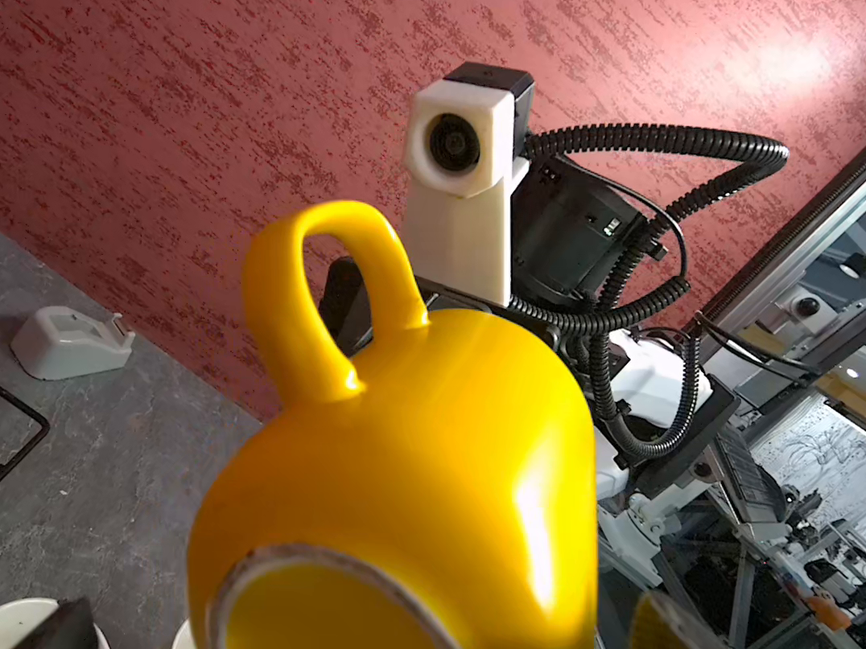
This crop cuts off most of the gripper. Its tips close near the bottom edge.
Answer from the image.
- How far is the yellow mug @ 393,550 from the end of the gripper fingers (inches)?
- 0.8 in
